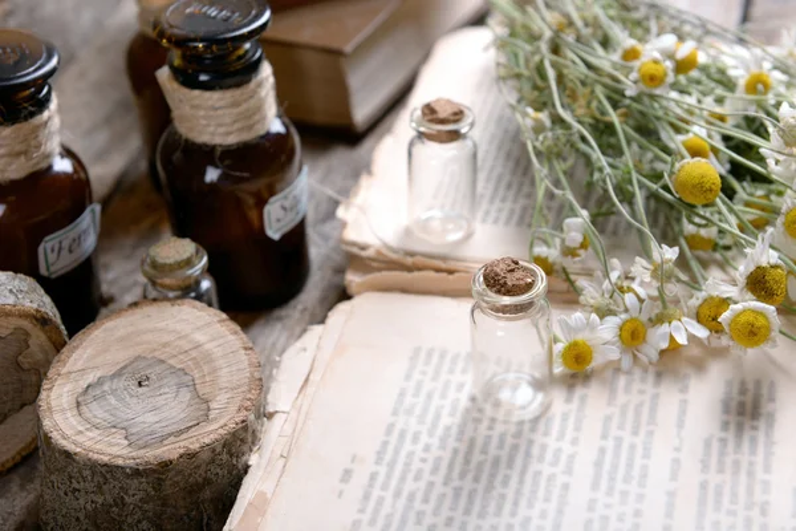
What's the straight distance from the twine wrapped around bottle neck at (222,109) over to the small glass vial at (511,340)?
around 10.2 centimeters

Check whether the distance from the camera to the chamomile flower at (636,333) is below 80 centimeters. Answer yes or no.
yes

Which would the camera see as farther away: the surface at (390,44) or the twine wrapped around bottle neck at (222,109)?
the surface at (390,44)

Tell me the distance from the viewpoint to the cork at (508,278).
around 39.2 centimeters

Is the surface at (341,166) located more distant from the camera compared to the small glass vial at (511,340)? Answer yes or no.
yes

